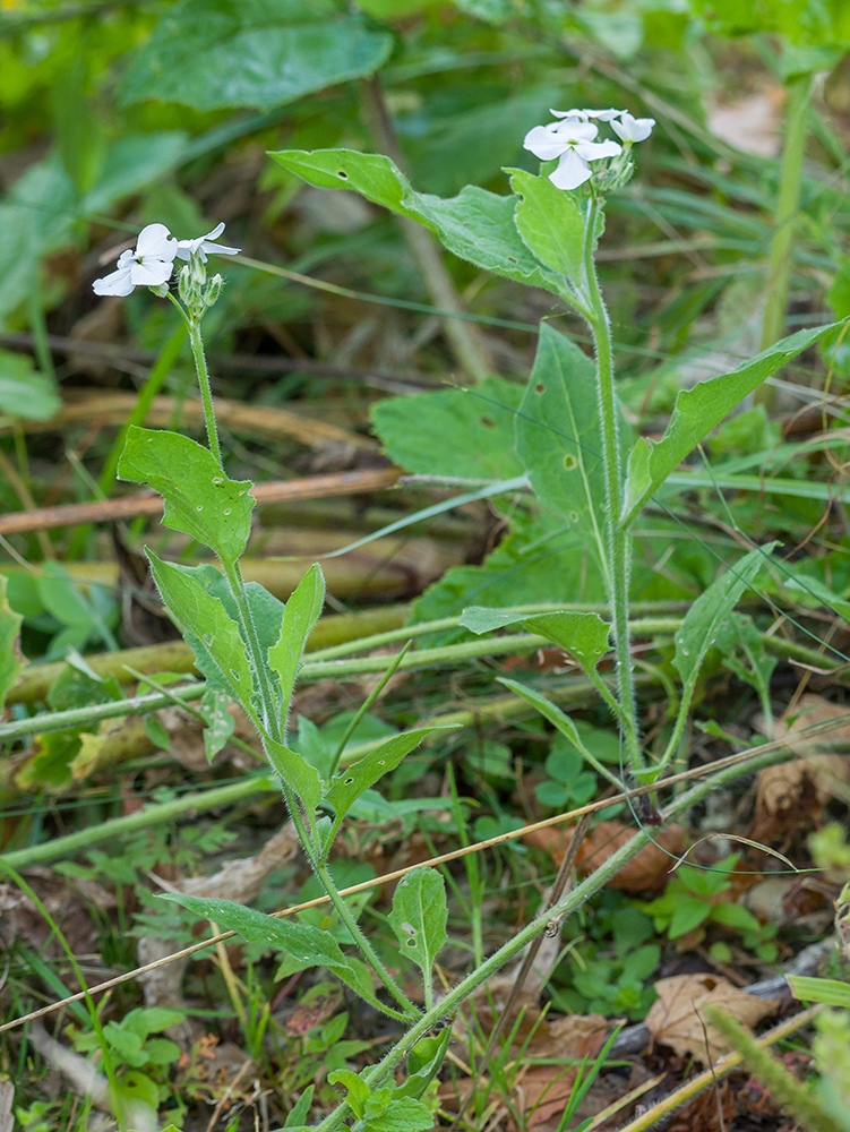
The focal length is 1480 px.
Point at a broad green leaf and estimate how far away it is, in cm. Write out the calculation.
Position in the image: (444, 217)
Edge pixels: (281, 149), (561, 281)
Size in the image = sqrt((561 - 281)**2 + (281 - 149)**2) = 310 px
Physical size ~ 7.9 cm
Depth = focal length * physical size / size in the image = 1480 * 7.9 / 310 = 37.7 cm
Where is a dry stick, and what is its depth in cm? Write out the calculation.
Position in the image: (428, 247)
Edge pixels: (362, 79), (480, 380)
Size in the image = sqrt((480 - 362)**2 + (380 - 79)**2) = 323 px
Physical size ~ 14.0 cm
Depth = focal length * physical size / size in the image = 1480 * 14.0 / 323 = 64.1 cm
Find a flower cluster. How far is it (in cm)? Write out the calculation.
Position in the image: (157, 259)
Edge pixels: (93, 284), (223, 230)
Size in the image = sqrt((223 - 93)**2 + (284 - 230)**2) = 141 px
Physical size ~ 3.2 cm
Depth = focal length * physical size / size in the image = 1480 * 3.2 / 141 = 33.6 cm
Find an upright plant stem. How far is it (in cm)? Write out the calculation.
Position in the image: (611, 496)
Edge pixels: (593, 202), (638, 768)
Size in the image = sqrt((638 - 593)**2 + (768 - 202)**2) = 568 px
Physical size ~ 14.6 cm
Depth = focal length * physical size / size in the image = 1480 * 14.6 / 568 = 38.0 cm
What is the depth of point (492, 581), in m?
0.491
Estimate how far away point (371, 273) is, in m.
0.785
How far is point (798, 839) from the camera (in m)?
0.457
